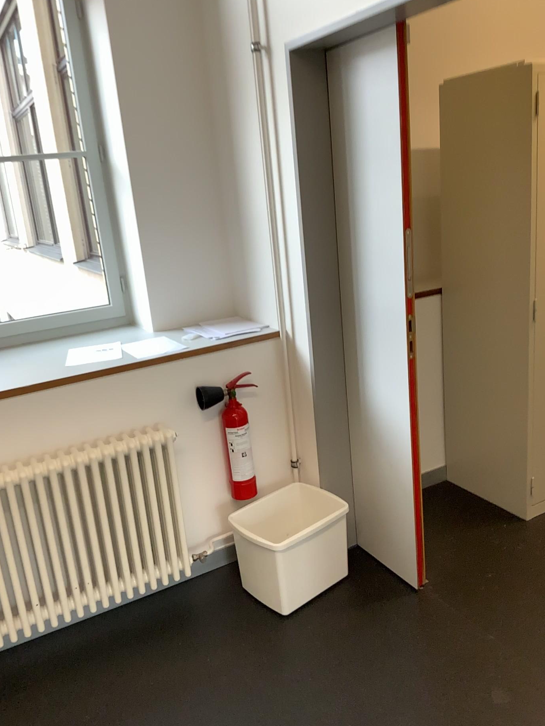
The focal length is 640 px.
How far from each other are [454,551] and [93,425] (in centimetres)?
155

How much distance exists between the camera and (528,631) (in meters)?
2.19

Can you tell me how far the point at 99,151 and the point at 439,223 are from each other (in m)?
1.62

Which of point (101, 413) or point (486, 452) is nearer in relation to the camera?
point (101, 413)

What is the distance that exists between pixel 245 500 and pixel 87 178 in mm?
1610

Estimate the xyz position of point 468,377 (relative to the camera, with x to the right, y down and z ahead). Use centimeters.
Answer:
(92, 7, 299)

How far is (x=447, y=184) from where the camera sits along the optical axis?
9.28 ft

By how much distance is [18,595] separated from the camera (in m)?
2.19

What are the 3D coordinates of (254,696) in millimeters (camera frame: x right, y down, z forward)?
(-57, 1050, 2030)

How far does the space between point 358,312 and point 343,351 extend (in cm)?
18

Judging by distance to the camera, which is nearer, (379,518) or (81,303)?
(379,518)

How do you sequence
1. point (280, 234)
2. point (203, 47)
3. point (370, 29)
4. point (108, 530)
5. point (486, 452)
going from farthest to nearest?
point (486, 452)
point (203, 47)
point (280, 234)
point (108, 530)
point (370, 29)

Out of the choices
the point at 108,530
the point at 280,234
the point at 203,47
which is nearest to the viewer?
the point at 108,530

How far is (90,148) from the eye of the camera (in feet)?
9.39

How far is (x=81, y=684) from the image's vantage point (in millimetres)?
2146

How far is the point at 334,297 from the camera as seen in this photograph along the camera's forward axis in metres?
2.44

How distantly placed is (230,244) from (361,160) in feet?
2.89

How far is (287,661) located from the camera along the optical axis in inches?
85.0

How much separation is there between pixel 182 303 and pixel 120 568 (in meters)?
1.19

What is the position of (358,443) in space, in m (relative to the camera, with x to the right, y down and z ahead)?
(0.34, 0.32, 2.56)

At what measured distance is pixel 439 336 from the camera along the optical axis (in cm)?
310

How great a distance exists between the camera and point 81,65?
2.78 metres

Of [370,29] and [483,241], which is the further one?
[483,241]
